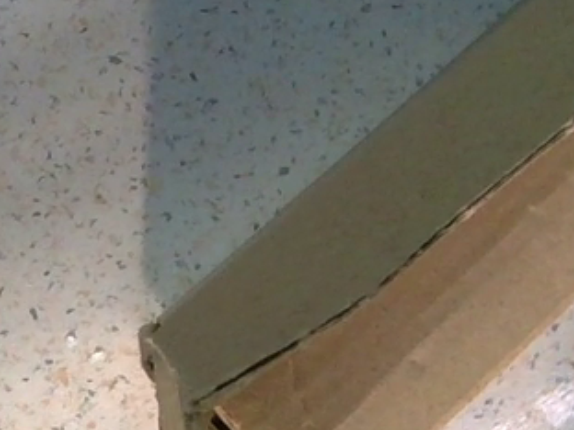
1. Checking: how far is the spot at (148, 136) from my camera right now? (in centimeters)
25.9 centimeters or so.
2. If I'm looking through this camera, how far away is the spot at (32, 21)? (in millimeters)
About 255 millimeters from the camera.
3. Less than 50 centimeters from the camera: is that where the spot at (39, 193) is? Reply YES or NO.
YES
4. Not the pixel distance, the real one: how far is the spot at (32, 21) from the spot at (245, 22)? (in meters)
Looks like 0.079 meters.
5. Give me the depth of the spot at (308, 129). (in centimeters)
Depth: 27.1 centimeters.
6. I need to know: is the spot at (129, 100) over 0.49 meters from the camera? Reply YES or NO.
NO
